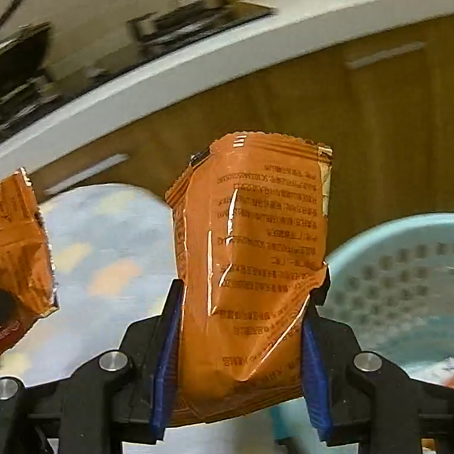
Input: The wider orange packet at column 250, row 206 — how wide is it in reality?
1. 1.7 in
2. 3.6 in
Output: 1. 1.7 in
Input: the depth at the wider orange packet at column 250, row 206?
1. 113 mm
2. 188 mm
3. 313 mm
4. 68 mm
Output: 1. 113 mm
